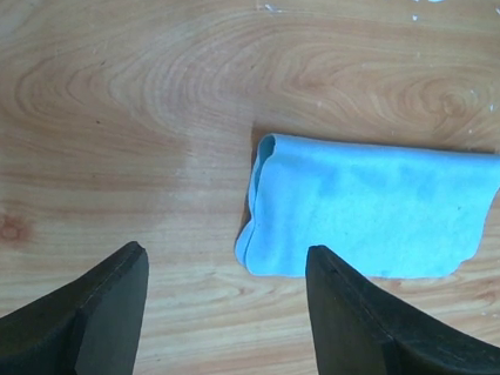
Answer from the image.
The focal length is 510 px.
Q: how much distance between gripper fingers and the light blue cloth at (x=387, y=202)
Use metres. A rough figure will do. Return JSON.
A: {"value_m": 0.12}
